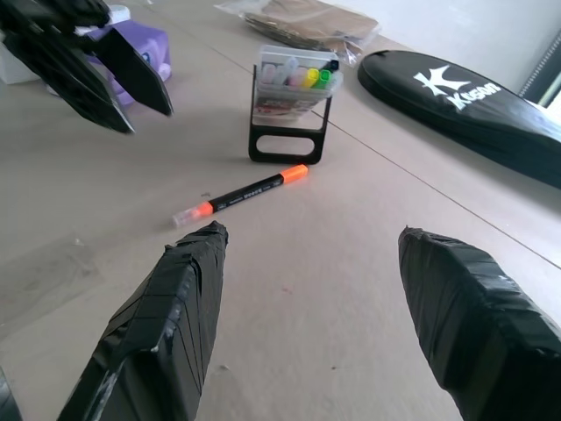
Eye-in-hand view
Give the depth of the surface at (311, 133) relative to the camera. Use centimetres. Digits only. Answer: 31.9
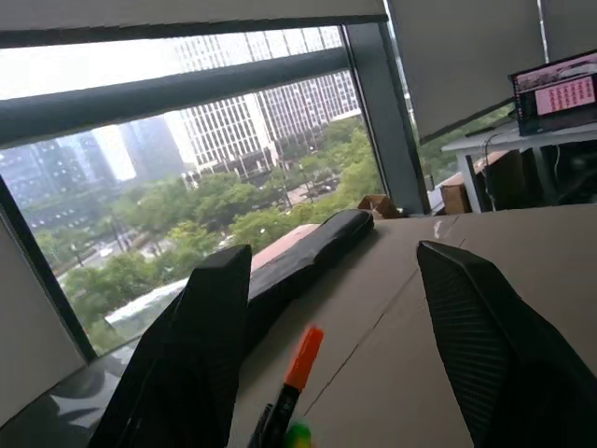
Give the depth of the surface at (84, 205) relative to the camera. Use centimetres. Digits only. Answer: 115.7
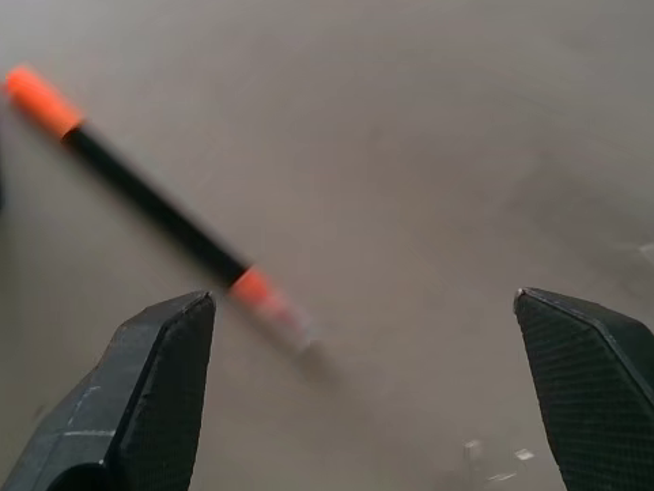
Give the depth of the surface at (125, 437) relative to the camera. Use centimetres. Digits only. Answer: 5.9
